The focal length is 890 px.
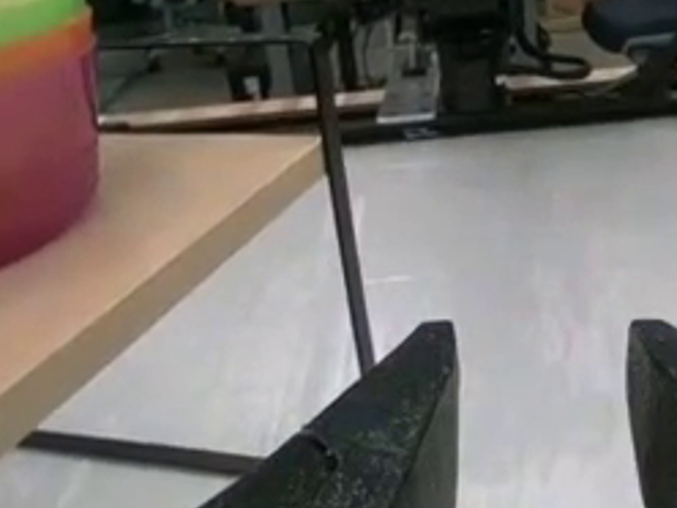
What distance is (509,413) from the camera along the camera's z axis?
1.411 feet

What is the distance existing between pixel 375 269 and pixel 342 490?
0.53 m

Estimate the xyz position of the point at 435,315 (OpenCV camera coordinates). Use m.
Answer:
(0.059, 0.036, 0.522)

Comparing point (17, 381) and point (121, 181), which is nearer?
point (17, 381)

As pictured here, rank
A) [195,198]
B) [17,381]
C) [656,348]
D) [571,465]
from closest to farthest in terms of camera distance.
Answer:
[656,348] → [17,381] → [195,198] → [571,465]

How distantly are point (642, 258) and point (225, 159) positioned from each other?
0.33 m

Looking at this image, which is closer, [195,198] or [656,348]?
[656,348]

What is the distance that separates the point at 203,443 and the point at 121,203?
0.721 feet

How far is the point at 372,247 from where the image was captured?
2.021 feet

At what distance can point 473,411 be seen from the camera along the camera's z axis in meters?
0.43

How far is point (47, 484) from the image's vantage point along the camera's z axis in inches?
17.84

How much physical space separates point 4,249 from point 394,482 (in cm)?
19.4

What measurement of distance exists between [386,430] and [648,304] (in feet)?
1.46

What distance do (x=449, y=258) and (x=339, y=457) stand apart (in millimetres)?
517

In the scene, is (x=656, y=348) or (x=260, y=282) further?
(x=260, y=282)

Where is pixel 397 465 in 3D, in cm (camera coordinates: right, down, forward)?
(0.5, 1.6, 6.9)

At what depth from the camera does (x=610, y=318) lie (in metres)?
0.48

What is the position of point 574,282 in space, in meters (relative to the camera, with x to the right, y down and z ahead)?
(0.144, 0.017, 0.524)

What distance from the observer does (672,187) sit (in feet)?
2.04

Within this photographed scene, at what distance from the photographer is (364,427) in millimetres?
77

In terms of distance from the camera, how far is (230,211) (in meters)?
0.26

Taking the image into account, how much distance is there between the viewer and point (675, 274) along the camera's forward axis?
51.2cm

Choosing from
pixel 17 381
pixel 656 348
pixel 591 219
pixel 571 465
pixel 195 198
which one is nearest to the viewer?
pixel 656 348
